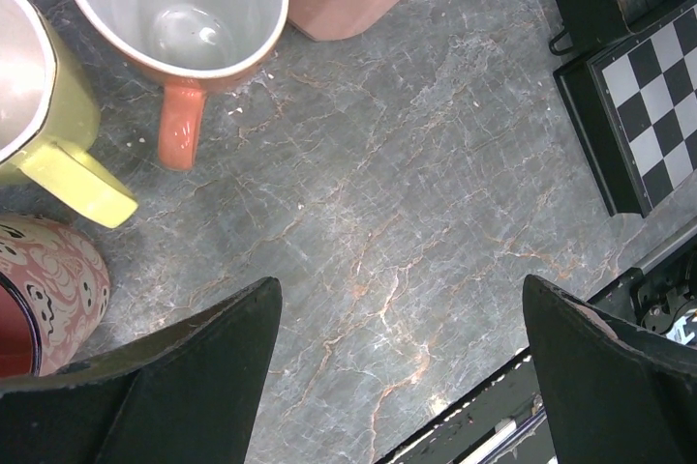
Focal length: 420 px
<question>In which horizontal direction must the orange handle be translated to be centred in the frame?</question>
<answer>right</answer>
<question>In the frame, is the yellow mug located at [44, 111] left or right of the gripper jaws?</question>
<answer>left</answer>
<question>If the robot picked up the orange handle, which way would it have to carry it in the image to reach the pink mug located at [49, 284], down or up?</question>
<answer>down</answer>
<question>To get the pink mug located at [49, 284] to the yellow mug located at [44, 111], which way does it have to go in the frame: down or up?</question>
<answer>up</answer>
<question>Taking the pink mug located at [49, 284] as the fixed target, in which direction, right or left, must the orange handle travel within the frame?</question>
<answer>left</answer>
